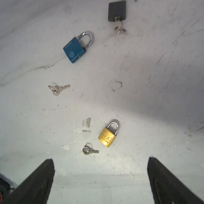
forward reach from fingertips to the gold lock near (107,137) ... 89 mm.
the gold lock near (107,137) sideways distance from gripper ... Right 17 mm.
